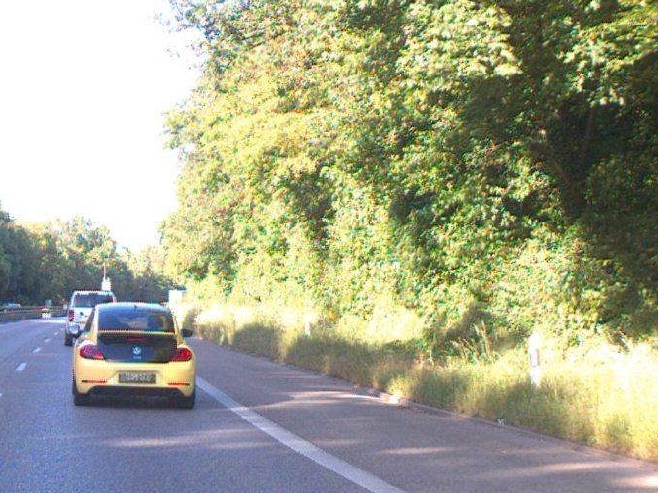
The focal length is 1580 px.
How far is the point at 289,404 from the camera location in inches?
951

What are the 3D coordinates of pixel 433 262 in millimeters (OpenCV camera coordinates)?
(2545, 370, 39800)

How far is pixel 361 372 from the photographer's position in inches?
1248

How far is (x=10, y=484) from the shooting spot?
42.1 feet

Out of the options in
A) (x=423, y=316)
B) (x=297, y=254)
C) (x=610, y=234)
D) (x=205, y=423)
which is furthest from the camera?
(x=297, y=254)

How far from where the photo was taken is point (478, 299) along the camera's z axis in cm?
3728

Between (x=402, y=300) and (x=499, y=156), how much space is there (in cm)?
913

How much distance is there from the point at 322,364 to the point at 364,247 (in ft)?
37.8

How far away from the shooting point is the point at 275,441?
57.4 ft

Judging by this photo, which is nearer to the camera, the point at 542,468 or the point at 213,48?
the point at 542,468

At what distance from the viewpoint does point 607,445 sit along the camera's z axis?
18057mm

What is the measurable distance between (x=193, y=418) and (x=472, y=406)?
488cm

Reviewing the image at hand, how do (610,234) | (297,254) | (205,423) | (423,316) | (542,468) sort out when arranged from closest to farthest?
(542,468), (205,423), (610,234), (423,316), (297,254)

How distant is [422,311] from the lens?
4168 centimetres

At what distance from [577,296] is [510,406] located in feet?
27.4

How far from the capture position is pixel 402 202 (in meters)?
40.1

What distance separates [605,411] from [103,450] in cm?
596

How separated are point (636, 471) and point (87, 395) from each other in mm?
8850

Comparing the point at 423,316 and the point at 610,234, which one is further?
the point at 423,316

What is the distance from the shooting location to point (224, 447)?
1667cm

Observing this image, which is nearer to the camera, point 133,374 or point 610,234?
point 133,374

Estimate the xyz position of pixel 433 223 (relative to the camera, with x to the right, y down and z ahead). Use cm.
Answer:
(254, -52, 3953)

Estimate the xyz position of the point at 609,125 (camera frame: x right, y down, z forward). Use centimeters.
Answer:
(577, -238, 3416)
